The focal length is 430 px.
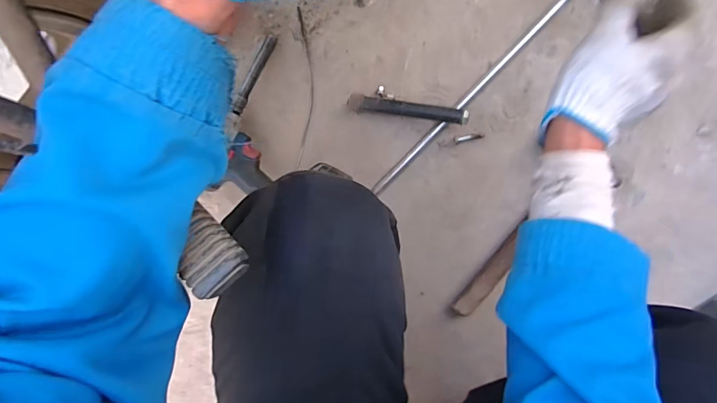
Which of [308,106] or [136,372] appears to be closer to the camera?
[136,372]

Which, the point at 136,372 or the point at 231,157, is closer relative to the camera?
the point at 136,372

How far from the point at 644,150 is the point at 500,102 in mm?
217

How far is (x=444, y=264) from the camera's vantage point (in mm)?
670

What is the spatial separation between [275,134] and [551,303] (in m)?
0.489

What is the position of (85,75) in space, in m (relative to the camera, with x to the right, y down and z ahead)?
(-0.128, -0.059, 0.202)

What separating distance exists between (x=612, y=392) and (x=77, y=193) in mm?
340

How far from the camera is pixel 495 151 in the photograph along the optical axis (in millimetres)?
649

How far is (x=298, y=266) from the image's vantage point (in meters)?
0.323

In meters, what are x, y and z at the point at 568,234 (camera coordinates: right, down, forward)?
(0.164, 0.026, 0.336)

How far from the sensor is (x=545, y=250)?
13.51 inches

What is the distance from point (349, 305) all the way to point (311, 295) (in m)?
0.035

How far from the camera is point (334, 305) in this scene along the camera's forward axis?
1.114 ft

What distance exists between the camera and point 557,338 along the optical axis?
31.3 cm

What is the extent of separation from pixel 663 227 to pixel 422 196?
0.354 metres

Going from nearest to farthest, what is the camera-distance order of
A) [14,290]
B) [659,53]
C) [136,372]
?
1. [14,290]
2. [136,372]
3. [659,53]

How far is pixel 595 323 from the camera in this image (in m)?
0.306

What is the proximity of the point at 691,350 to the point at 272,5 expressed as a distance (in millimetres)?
674

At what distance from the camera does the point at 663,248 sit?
0.634 m

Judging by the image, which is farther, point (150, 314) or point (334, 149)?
point (334, 149)

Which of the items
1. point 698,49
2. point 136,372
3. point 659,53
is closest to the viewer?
point 136,372

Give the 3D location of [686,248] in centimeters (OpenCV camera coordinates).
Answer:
(47.9, 6.8, 62.9)

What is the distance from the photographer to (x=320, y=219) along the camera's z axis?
336mm
